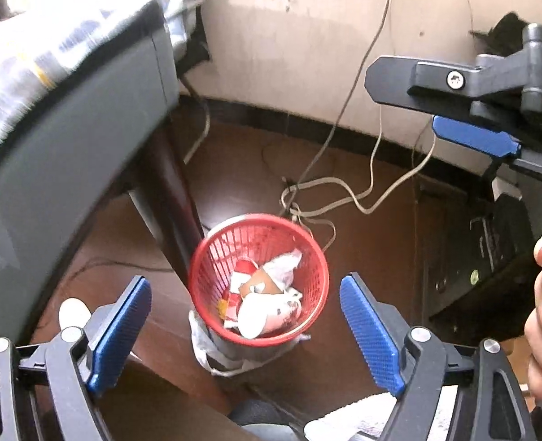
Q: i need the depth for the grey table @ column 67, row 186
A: I'd say 14.7 cm.
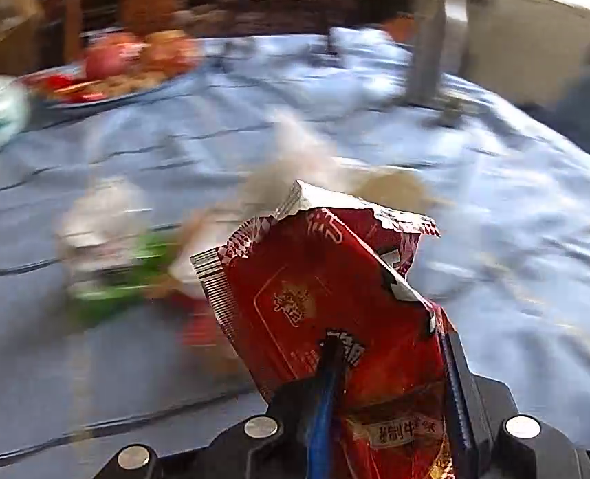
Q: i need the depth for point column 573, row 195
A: I'd say 38.3 cm.
